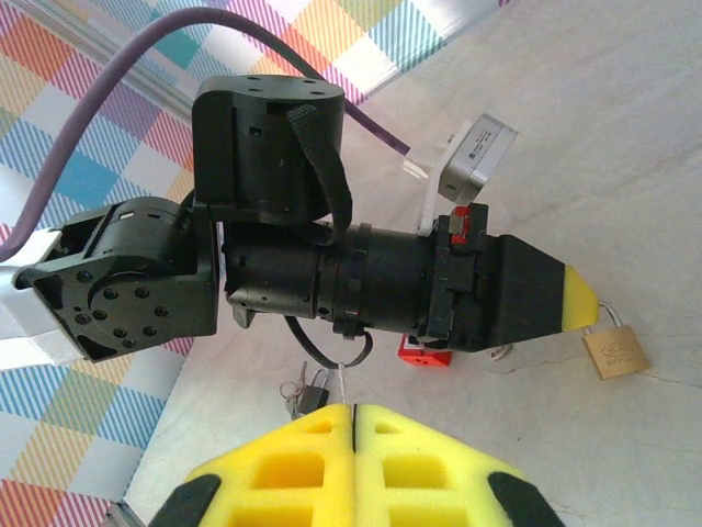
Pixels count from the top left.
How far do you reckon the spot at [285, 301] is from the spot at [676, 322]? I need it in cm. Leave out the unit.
20.7
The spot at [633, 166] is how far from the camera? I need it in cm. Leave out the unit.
29.0
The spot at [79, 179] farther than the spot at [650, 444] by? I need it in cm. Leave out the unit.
56.3
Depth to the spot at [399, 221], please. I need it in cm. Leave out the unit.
47.7
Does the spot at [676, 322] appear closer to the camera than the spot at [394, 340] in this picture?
Yep.
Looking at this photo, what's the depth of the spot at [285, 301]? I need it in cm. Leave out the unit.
22.0
